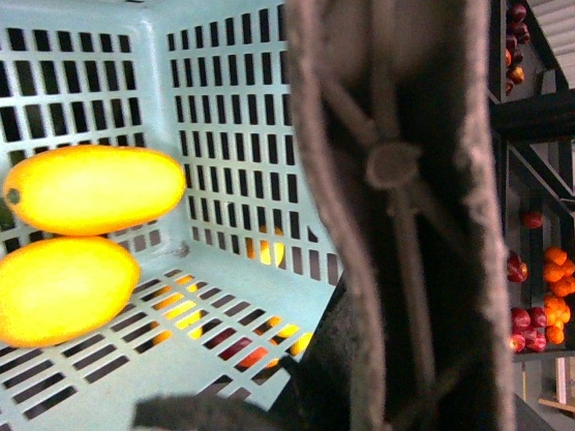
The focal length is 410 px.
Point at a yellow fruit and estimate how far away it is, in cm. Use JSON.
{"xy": [65, 285], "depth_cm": 23.5}
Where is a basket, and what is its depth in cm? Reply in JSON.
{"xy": [143, 40], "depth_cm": 30.9}
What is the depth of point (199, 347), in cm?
25.2
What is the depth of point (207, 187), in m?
0.331
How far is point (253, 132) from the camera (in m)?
0.289
